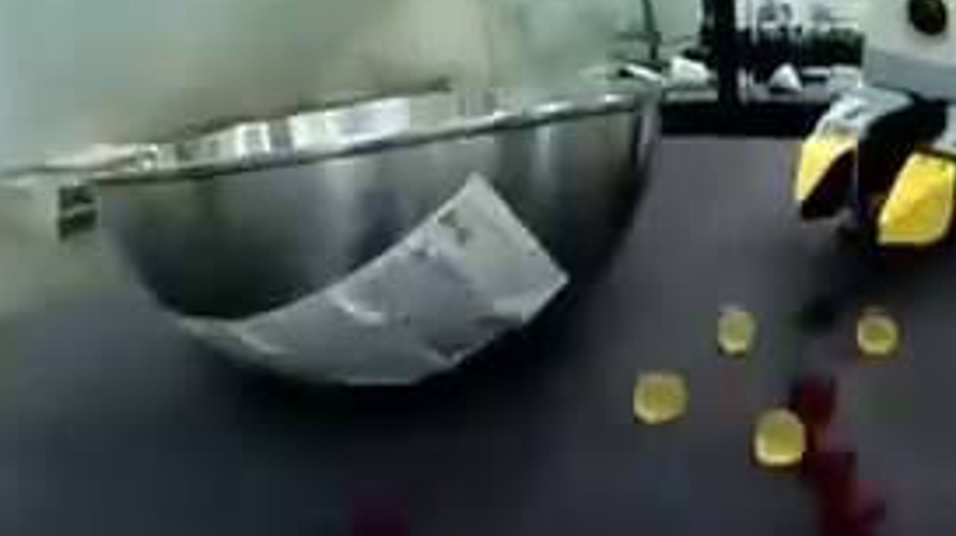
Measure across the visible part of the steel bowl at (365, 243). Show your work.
Actual span: about 14.9 cm
Opposite edges: (140, 283), (634, 201)
Span in pixels = sqrt((634 - 140)^2 + (283 - 201)^2) = 501 px
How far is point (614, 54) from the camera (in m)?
1.933
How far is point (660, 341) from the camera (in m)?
0.263
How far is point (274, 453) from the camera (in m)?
0.230
